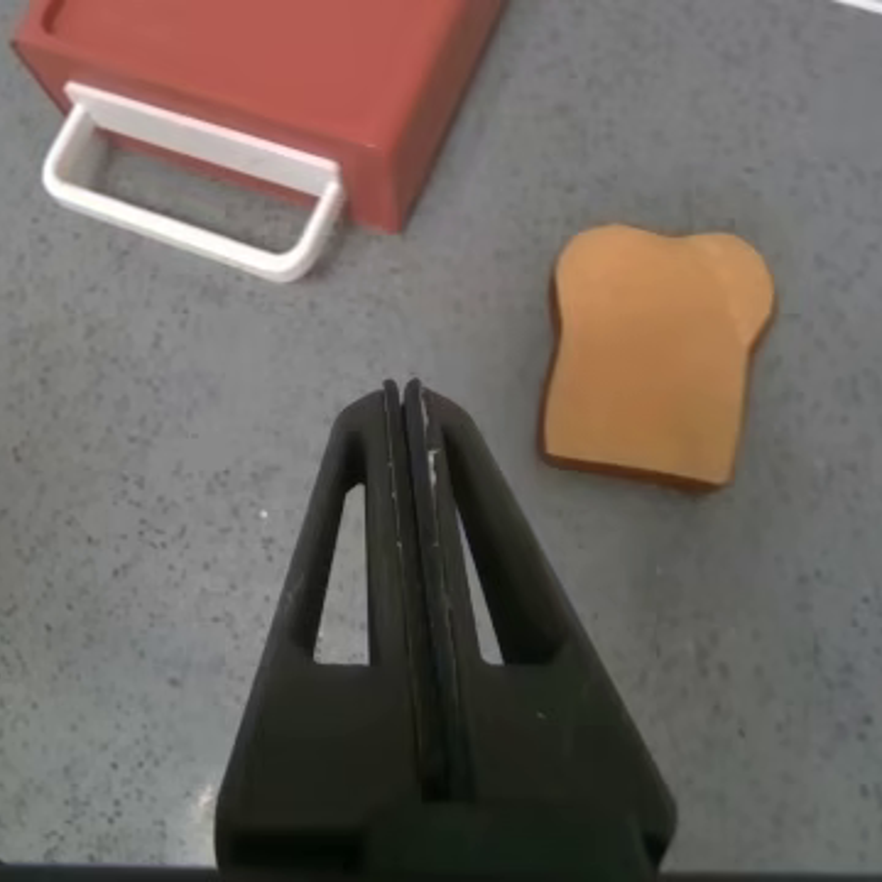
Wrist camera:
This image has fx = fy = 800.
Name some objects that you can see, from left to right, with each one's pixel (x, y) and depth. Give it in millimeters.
red box with white handle: [349, 106], 336 mm
toy bread slice: [657, 336], 350 mm

